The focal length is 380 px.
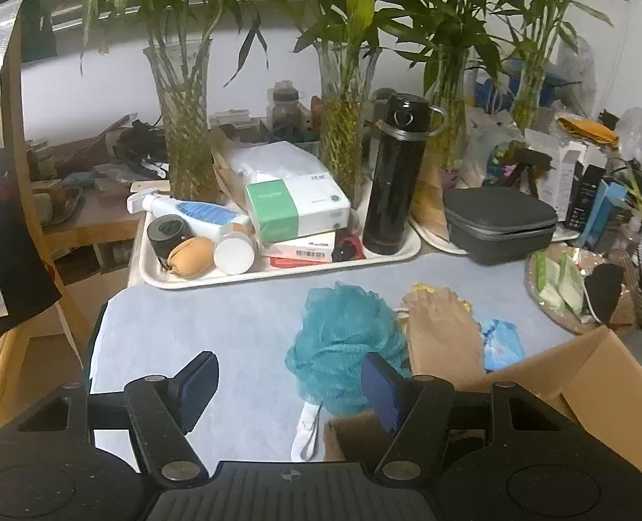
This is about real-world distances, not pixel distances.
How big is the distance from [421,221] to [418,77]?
2.300ft

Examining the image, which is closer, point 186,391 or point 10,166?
point 186,391

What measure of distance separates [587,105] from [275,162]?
128.6cm

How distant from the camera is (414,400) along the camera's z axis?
3.74 inches

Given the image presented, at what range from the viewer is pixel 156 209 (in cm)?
55.7

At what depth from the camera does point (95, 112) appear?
883 millimetres

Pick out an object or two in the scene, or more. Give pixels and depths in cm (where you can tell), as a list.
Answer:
- black flask (391, 175): 49.7 cm
- teal mesh bath pouf (343, 336)
- open cardboard box (595, 391): 24.9 cm
- white tray (173, 278): 47.5 cm
- tan drawstring pouch (441, 336): 34.8 cm
- light blue packet (502, 349): 38.8 cm

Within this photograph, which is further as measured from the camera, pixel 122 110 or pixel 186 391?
pixel 122 110

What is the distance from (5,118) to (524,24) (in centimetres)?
104.9

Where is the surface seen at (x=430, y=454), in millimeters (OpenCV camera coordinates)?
(22, 38, 64)

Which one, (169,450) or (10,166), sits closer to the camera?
(169,450)

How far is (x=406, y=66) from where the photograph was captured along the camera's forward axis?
1027 millimetres

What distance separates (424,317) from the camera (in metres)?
0.366

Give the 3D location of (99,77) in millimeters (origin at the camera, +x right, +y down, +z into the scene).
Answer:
(-621, -536, 832)

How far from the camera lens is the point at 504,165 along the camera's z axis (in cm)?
69.0

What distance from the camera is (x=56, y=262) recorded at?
0.800 metres

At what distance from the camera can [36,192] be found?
2.284ft

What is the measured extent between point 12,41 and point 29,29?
0.069m
